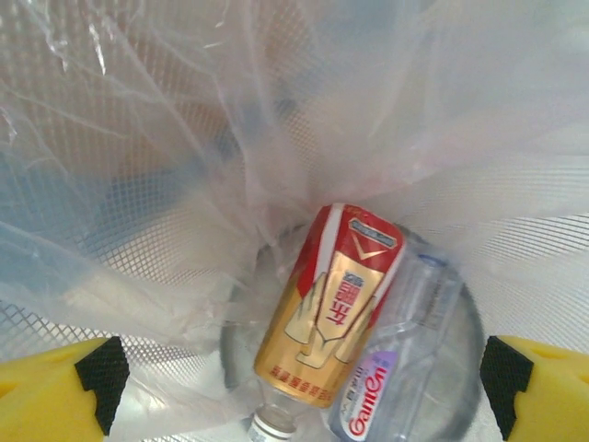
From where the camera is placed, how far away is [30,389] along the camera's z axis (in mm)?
67

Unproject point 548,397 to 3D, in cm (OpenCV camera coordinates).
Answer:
(4.9, 3.4, 6.9)

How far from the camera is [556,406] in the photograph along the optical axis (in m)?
0.068

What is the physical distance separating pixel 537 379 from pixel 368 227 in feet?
0.563

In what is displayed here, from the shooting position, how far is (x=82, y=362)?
7.8 centimetres

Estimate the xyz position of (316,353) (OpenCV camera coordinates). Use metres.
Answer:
(0.013, 0.084, 0.230)

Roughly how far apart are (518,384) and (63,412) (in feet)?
0.316

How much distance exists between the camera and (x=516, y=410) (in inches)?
3.14

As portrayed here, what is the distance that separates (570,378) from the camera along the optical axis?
0.067 metres

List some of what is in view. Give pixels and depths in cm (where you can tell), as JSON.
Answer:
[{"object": "red-and-gold labelled plastic bottle", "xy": [329, 309], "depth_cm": 23.2}, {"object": "bin", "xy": [93, 230]}, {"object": "clear purple-printed bottle", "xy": [395, 368]}, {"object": "crinkly bag", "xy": [277, 110]}]

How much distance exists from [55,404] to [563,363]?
0.102m

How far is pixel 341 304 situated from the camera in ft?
0.765

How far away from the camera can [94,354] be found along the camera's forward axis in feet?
0.270

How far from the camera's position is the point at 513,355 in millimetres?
80
